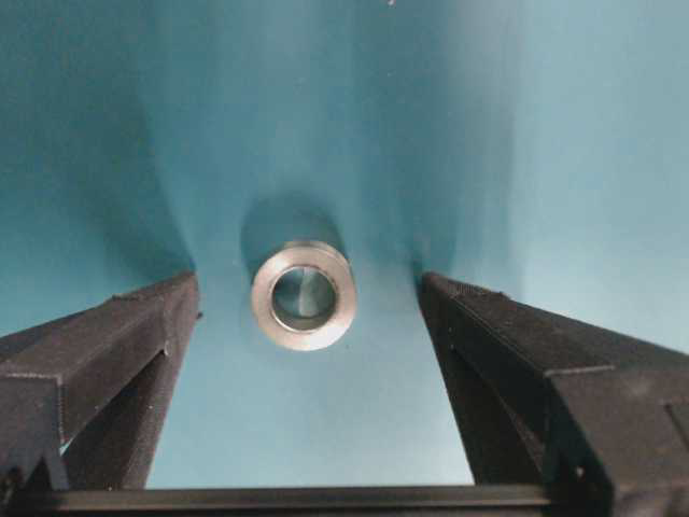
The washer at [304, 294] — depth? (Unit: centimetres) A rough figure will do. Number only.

15

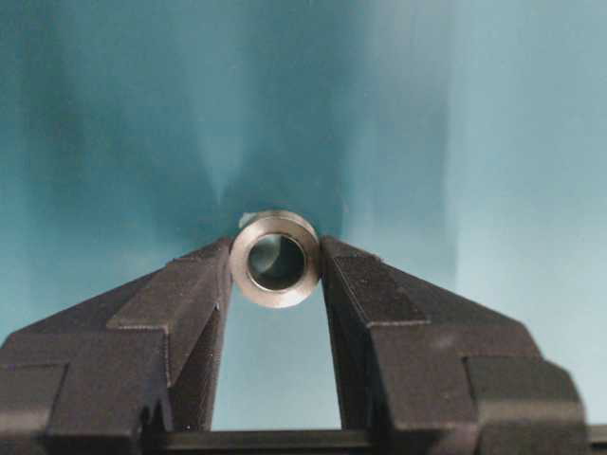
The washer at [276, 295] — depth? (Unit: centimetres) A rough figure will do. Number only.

16

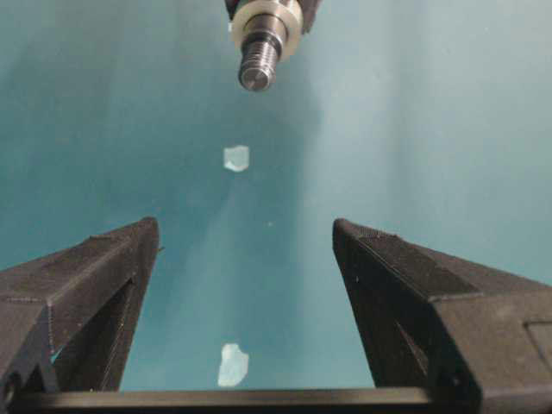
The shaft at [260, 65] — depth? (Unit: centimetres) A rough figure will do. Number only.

16

